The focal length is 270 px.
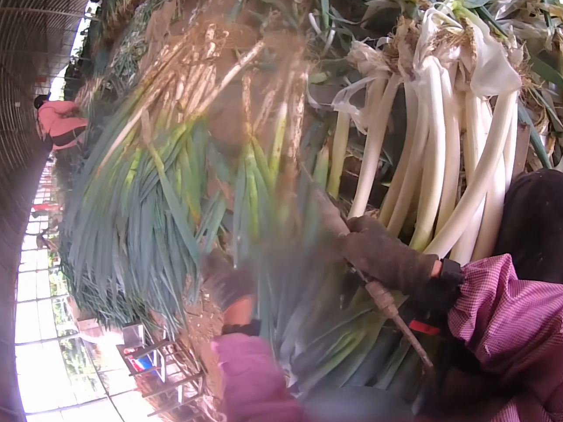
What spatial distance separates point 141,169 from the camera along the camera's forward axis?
662 mm

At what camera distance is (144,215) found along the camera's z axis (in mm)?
701

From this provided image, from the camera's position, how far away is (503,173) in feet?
0.842

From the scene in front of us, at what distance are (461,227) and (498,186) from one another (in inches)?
3.18

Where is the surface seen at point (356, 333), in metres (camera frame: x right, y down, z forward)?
(0.105, 0.176, 0.344)

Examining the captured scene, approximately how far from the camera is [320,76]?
54.9cm

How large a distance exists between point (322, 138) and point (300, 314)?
33.8cm

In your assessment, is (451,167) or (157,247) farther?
(157,247)

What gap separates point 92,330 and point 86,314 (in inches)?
8.59

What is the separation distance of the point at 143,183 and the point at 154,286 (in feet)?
1.046

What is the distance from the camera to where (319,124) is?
50.6cm

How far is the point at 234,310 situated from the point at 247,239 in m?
0.167

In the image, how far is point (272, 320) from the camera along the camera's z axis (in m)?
0.539

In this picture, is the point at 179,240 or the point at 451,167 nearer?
the point at 451,167

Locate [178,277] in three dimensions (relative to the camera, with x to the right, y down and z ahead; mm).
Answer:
(-312, 199, 750)

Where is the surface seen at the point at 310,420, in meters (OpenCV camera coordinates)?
(0.038, 0.313, 0.308)

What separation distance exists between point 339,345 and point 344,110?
0.385 metres

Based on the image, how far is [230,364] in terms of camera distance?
0.384 m

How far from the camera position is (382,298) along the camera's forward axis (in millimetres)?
274

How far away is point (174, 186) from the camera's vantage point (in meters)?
0.689
